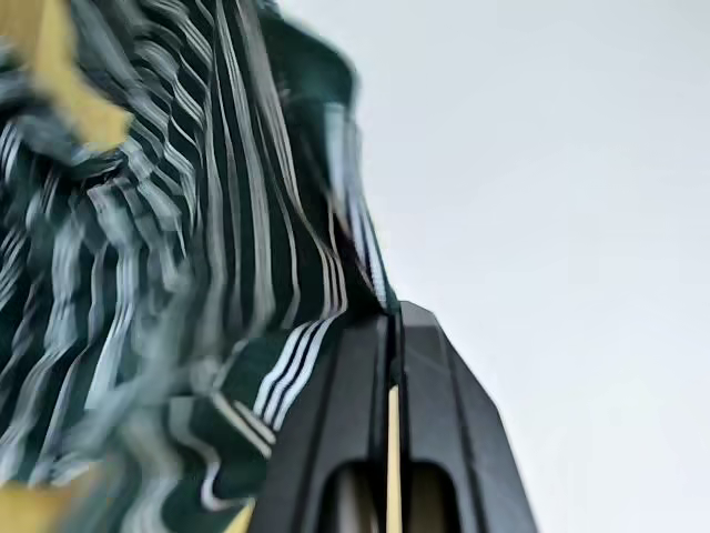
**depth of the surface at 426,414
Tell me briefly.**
6.1 centimeters or so.

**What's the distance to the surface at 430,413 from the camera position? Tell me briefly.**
Maybe 6.1 centimeters.

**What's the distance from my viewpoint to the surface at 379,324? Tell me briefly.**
8.2 centimeters.

